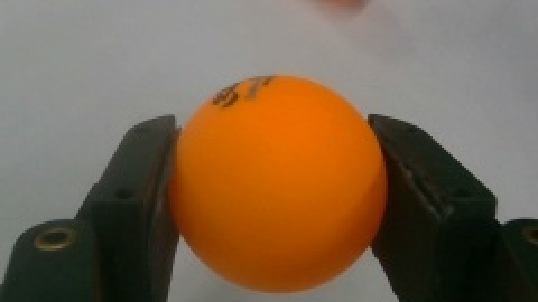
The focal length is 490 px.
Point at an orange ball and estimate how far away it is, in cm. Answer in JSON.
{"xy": [279, 177], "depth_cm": 6.6}
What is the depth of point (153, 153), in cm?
8.3
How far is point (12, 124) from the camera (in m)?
0.17
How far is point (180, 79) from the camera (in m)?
0.20
